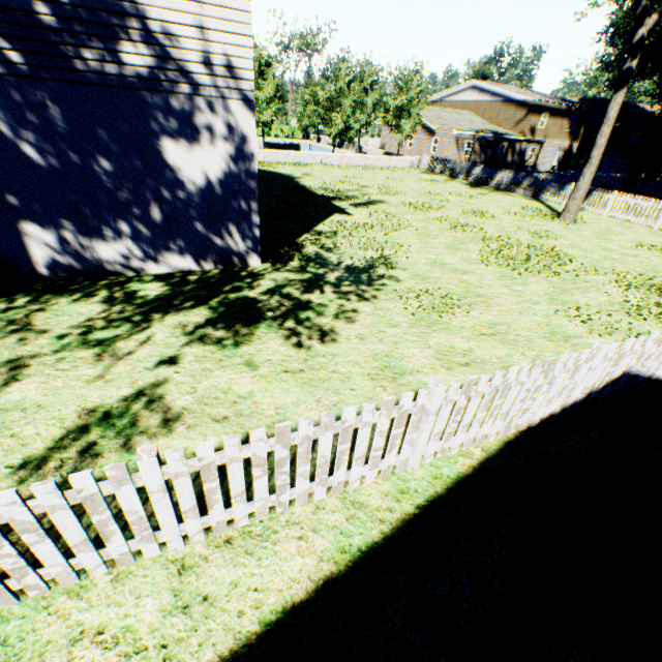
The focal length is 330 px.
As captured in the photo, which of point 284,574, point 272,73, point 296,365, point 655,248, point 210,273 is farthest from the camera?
point 272,73

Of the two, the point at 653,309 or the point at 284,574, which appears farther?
the point at 653,309

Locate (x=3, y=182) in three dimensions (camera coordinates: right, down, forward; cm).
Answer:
(-592, -268, 598)

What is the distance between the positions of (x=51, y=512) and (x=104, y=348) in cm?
366

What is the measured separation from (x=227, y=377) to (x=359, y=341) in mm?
2376

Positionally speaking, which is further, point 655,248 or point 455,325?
point 655,248

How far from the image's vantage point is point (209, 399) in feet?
14.8

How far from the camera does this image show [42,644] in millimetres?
2383

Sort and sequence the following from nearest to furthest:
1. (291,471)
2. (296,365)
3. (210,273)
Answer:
1. (291,471)
2. (296,365)
3. (210,273)

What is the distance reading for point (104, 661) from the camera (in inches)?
92.0

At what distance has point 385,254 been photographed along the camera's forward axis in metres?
10.1

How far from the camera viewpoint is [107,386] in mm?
4574

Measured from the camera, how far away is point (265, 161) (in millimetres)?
27172

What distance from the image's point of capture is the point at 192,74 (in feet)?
20.3

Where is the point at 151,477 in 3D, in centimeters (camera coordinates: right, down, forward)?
(-128, 104, 236)

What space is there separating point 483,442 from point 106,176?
8090 millimetres

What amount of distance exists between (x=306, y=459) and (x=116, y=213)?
22.3ft

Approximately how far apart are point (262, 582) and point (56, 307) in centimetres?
618

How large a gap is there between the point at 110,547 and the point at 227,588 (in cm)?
98

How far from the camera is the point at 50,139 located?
5.91m

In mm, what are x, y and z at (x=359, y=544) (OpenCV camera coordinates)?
(268, 2013, 3119)

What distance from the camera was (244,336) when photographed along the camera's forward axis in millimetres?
5848
